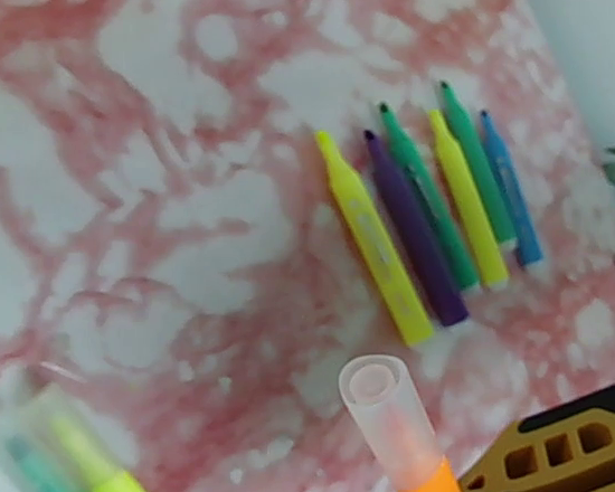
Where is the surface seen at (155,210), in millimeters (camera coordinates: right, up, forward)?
(-61, 14, 301)

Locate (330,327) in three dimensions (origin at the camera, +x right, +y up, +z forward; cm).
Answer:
(1.1, -3.8, 35.2)

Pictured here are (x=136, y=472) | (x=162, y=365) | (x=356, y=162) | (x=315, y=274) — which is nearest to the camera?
(x=136, y=472)

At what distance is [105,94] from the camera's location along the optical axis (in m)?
0.300

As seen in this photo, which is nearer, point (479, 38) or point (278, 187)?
point (278, 187)

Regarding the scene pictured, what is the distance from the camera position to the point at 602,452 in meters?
0.202

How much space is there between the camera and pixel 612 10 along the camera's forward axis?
2.339 ft

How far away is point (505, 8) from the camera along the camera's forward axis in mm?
673

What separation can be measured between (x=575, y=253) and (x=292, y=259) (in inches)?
13.21

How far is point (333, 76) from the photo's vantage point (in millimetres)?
422

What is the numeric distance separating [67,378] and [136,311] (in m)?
0.041

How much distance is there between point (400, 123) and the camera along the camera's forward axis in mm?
458

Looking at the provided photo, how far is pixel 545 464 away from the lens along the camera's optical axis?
0.686ft

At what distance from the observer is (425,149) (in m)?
0.470

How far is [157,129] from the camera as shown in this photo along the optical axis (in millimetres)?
315

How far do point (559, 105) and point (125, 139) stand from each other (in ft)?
1.656

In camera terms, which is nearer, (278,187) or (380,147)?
(278,187)

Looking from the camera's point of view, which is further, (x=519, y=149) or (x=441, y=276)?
(x=519, y=149)

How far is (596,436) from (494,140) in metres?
0.339

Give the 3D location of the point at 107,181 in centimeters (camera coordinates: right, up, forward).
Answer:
(-7.7, 2.5, 28.7)

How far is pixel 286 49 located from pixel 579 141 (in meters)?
0.405

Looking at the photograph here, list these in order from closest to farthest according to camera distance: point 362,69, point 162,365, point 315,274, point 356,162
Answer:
point 162,365
point 315,274
point 356,162
point 362,69

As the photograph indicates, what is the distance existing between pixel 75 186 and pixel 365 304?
0.162 m
